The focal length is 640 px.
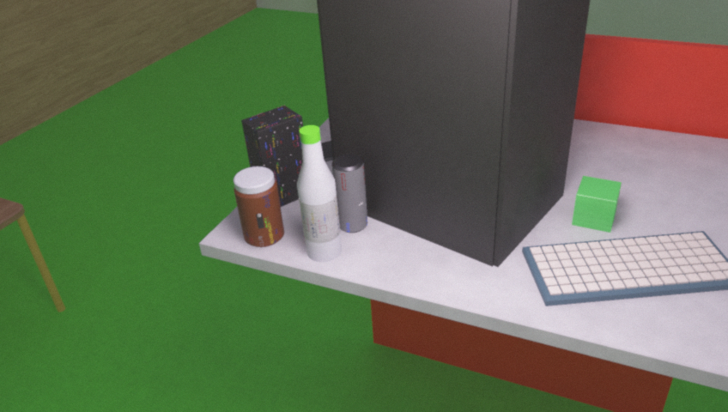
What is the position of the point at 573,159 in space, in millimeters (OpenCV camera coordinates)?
(420, -94, 1286)

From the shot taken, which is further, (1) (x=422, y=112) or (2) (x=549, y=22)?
(1) (x=422, y=112)

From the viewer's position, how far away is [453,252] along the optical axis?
3.489 ft

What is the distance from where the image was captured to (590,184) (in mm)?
1090

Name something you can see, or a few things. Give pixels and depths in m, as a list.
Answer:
- can (350, 192): 1.073 m
- keyboard (627, 268): 0.985 m
- bottle (318, 200): 0.994 m
- box (276, 148): 1.142 m

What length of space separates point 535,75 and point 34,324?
2.122m

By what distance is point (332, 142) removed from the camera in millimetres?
1132

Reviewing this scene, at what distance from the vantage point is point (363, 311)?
7.496ft

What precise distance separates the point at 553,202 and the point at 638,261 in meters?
0.198

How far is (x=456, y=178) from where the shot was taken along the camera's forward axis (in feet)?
3.233

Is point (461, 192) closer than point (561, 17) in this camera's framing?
No

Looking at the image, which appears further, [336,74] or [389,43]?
[336,74]

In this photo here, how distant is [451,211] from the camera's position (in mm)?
1025

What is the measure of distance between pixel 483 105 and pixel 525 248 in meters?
0.275

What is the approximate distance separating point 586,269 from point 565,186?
26.1 centimetres

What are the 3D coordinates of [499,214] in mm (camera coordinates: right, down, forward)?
(205, 12, 970)

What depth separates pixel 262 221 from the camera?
107.1 centimetres

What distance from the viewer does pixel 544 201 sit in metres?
1.107
